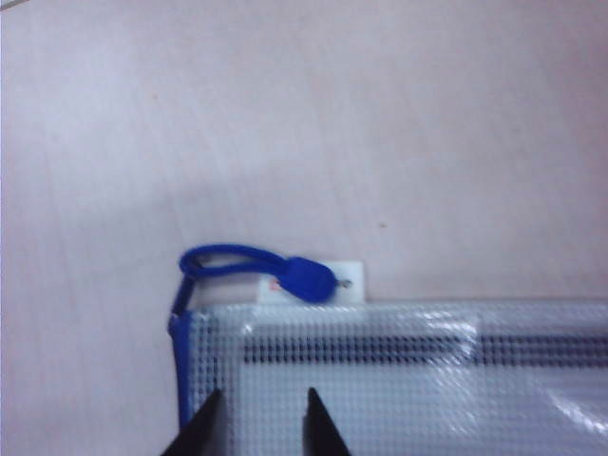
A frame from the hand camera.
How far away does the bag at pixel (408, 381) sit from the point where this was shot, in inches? ~6.0 inches
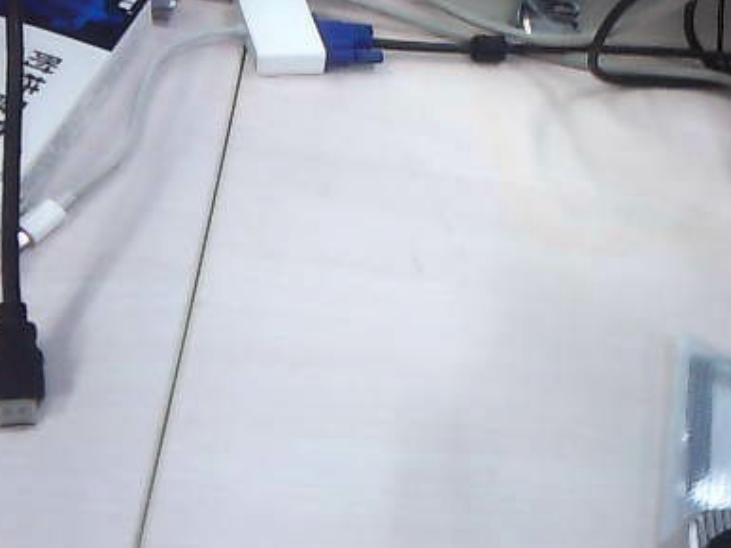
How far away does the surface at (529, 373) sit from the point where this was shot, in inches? ~15.0 inches
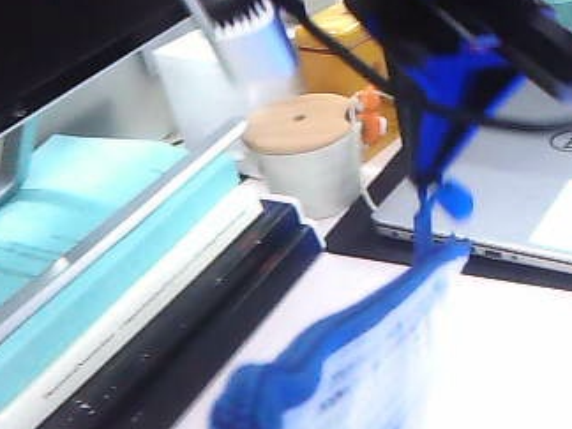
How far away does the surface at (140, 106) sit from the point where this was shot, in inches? ~34.1 inches
